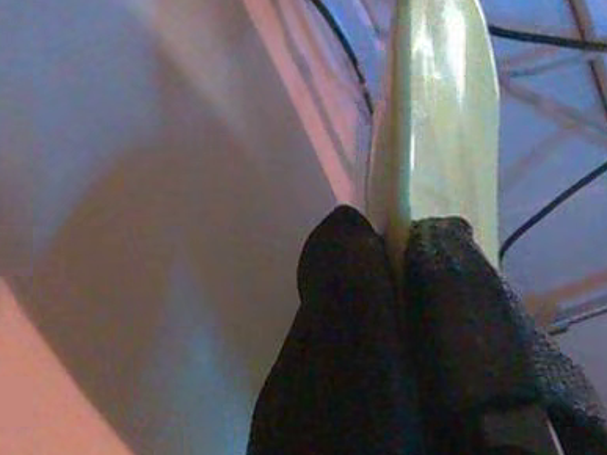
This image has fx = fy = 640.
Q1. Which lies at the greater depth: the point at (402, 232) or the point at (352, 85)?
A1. point at (352, 85)

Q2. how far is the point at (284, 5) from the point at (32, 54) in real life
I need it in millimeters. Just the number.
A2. 292

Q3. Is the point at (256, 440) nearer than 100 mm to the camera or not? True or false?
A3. True.

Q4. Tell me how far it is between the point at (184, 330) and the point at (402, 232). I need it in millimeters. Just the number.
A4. 52

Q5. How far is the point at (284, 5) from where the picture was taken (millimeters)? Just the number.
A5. 382

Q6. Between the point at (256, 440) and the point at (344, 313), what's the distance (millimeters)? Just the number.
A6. 16

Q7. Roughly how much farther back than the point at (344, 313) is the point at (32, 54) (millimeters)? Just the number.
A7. 41

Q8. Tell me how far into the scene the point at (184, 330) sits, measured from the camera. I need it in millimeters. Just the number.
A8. 121

